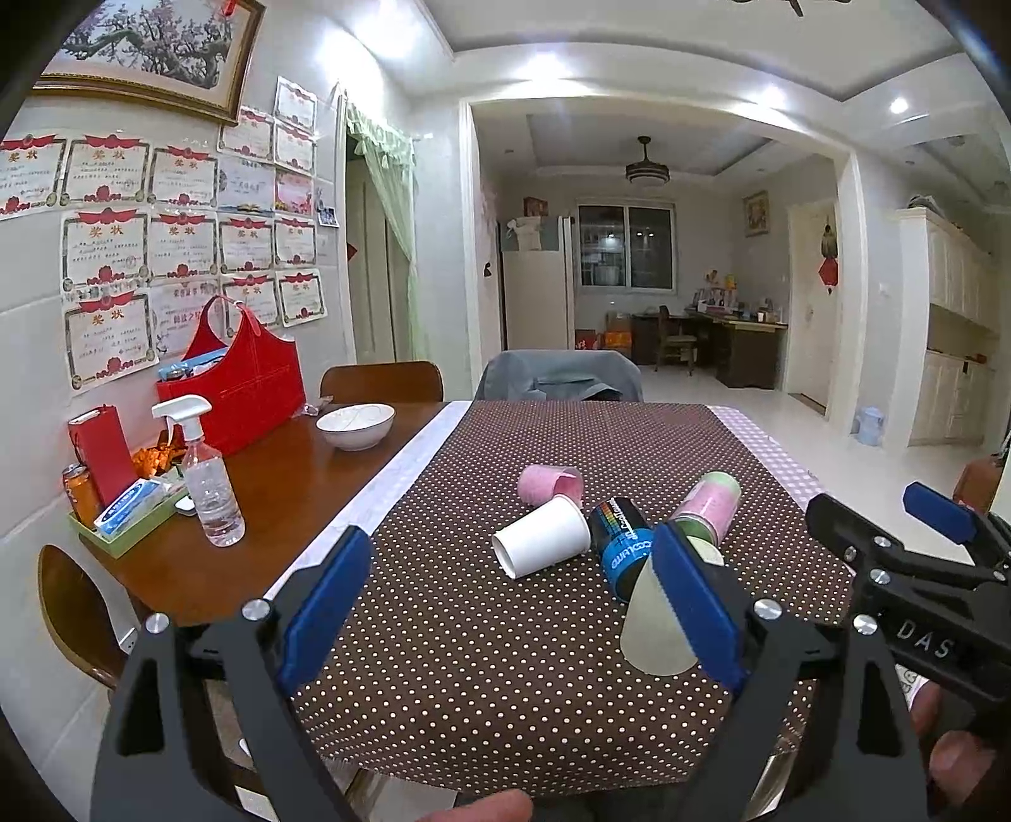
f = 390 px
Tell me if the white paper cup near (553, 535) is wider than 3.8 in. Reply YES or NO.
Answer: NO
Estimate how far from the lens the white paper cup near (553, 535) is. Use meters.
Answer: Its depth is about 0.380 m.
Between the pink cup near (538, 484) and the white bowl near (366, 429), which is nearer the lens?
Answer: It's the pink cup.
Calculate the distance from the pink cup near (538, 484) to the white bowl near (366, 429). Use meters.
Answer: My estimate is 0.384 m.
